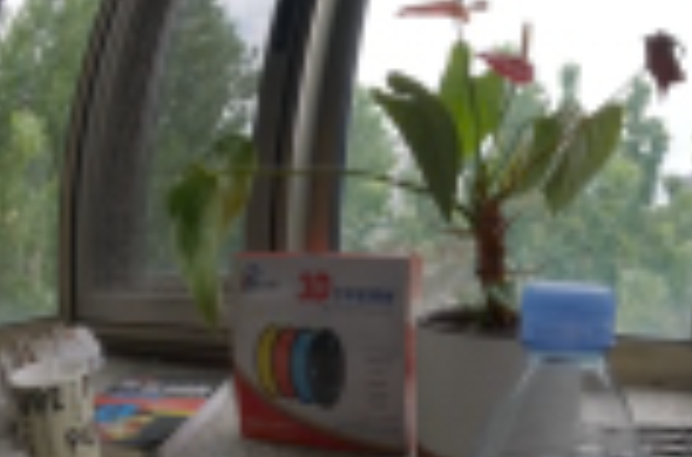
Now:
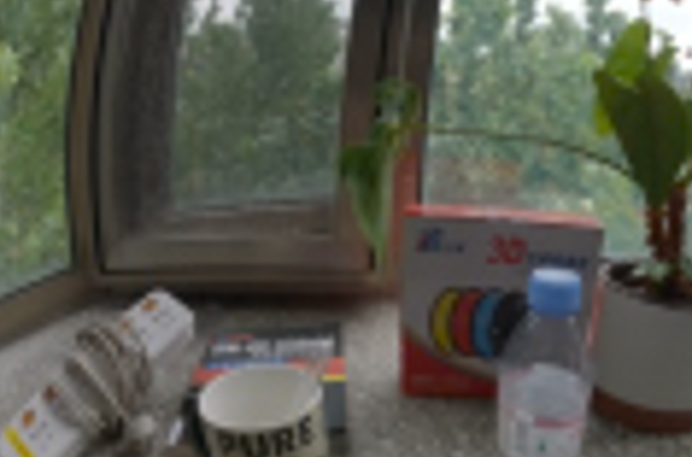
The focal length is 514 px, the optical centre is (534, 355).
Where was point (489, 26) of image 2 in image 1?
hidden
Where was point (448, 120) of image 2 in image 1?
[360, 191]
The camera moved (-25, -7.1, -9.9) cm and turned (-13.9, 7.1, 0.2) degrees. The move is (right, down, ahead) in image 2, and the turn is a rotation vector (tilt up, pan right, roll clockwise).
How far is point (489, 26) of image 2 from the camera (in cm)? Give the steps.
In image 1: hidden, so can't triangulate
Estimated depth ≈ 71.2 cm
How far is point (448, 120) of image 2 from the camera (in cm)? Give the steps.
In image 1: (360, 191)
Lens distortion: too large to triangulate
Estimated depth ≈ 77.8 cm
